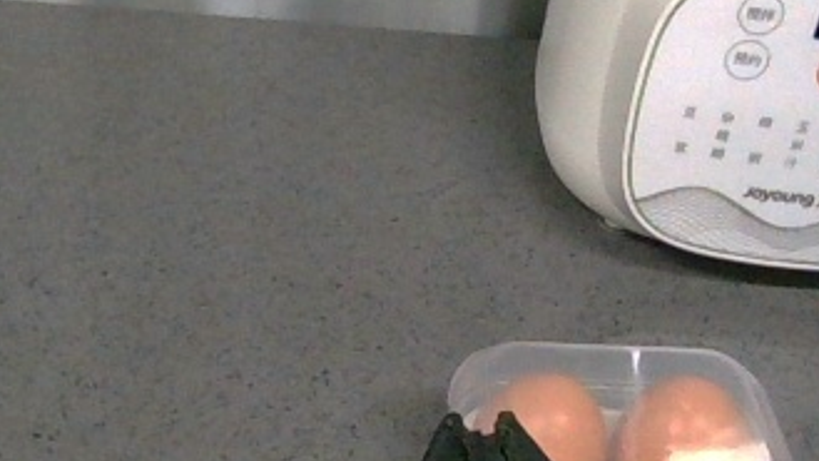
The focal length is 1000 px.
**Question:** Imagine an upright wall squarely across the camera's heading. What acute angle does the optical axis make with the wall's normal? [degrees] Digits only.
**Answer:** 33

